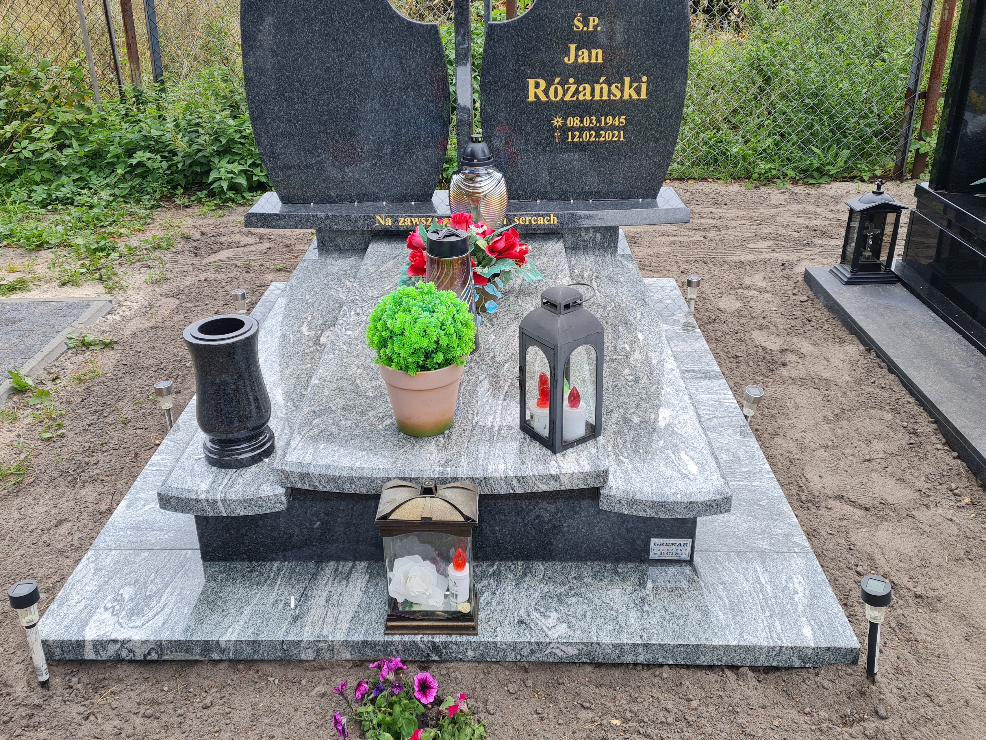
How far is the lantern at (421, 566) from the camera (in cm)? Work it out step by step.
Endpoints: (430, 479), (430, 633)
True size ≈ 33.8 cm
Size in pixels = 633 - 479 = 154 px
Focal length ≈ 870 px
Distance from the camera = focal length · true size / size in pixels = 870 · 33.8 / 154 = 190.9 cm
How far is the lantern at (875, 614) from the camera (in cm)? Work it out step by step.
Endpoints: (873, 574), (873, 678)
True size ≈ 21.3 cm
Size in pixels = 678 - 574 = 104 px
Distance from the camera = focal length · true size / size in pixels = 870 · 21.3 / 104 = 178.2 cm
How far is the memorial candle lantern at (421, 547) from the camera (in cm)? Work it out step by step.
Endpoints: (427, 480), (427, 633)
True size ≈ 33.6 cm
Size in pixels = 633 - 480 = 153 px
Distance from the camera = focal length · true size / size in pixels = 870 · 33.6 / 153 = 191.1 cm
